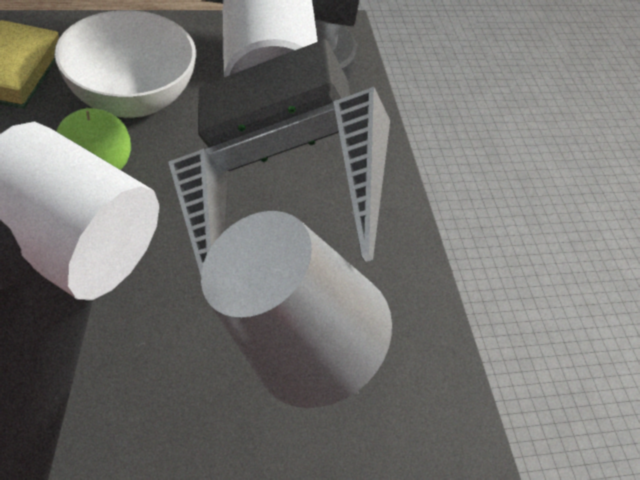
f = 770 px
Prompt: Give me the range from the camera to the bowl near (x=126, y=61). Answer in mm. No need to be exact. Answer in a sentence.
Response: The distance between the camera and the bowl near (x=126, y=61) comes out to 823 millimeters.

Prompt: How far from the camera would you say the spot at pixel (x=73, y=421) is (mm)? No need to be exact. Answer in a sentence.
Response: Along the camera's viewing axis, the spot at pixel (x=73, y=421) is 576 millimeters out.

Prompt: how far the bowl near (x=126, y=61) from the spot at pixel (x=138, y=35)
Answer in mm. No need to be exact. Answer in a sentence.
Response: The spot at pixel (x=138, y=35) lies at a distance from the bowl near (x=126, y=61) of about 30 millimeters.

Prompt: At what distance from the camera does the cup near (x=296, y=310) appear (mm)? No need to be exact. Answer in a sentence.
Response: The z-distance from the camera to the cup near (x=296, y=310) is 366 millimeters.

